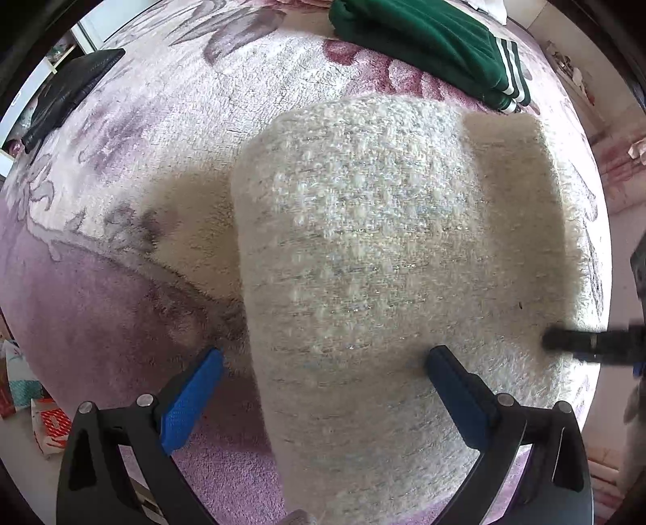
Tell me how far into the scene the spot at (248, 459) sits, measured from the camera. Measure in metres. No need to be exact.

0.16 meters.

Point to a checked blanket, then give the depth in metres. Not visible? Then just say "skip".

skip

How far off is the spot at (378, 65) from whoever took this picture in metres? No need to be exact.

0.24 meters.

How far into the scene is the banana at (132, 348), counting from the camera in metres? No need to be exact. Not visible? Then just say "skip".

skip

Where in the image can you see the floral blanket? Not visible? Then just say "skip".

(154, 133)

